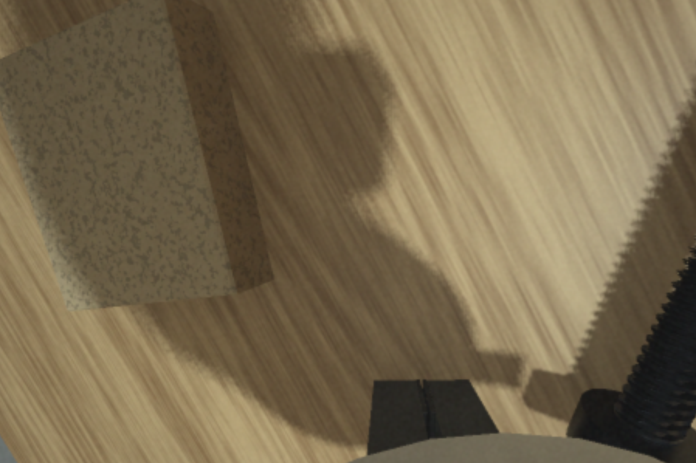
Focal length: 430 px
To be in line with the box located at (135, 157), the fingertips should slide 3.3in left.
